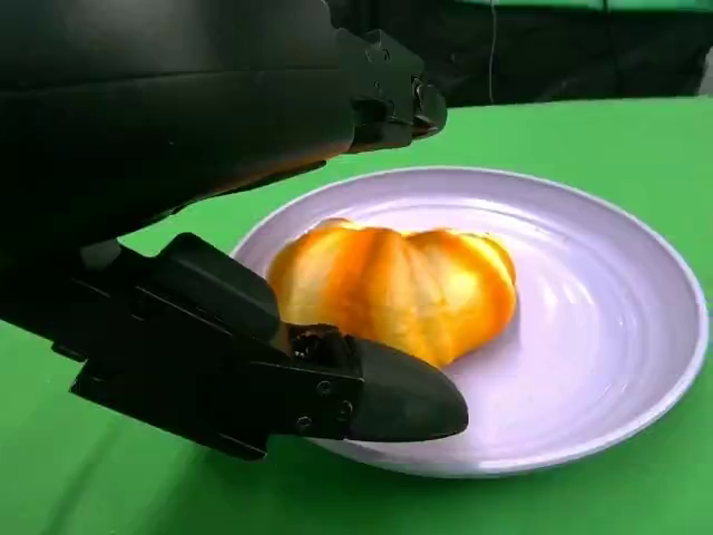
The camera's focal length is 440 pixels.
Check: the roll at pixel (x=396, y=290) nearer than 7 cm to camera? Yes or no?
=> No.
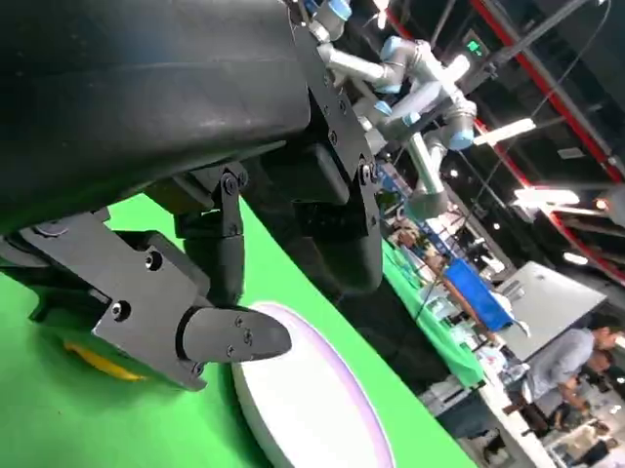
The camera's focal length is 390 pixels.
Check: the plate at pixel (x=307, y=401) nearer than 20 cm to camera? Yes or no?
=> No.
